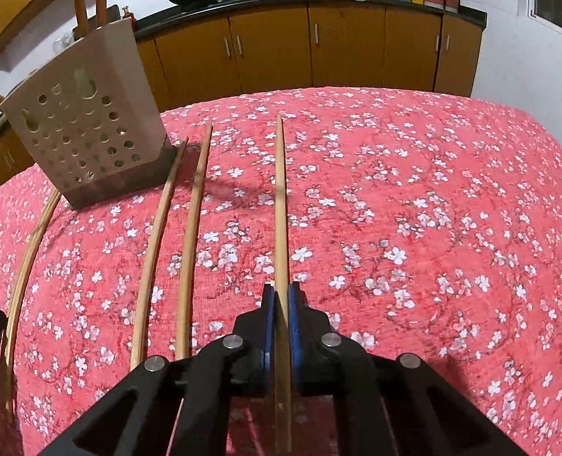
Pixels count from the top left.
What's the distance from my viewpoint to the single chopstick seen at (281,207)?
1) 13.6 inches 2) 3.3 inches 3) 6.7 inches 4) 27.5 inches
3
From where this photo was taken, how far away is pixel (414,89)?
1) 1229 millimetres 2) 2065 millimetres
1
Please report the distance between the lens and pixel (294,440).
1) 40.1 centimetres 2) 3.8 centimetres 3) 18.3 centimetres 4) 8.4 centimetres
4
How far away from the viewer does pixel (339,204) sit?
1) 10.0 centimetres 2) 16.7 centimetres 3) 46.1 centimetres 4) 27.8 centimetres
2
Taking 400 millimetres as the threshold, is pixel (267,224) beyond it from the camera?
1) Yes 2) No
2
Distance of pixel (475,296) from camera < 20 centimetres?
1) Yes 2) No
1
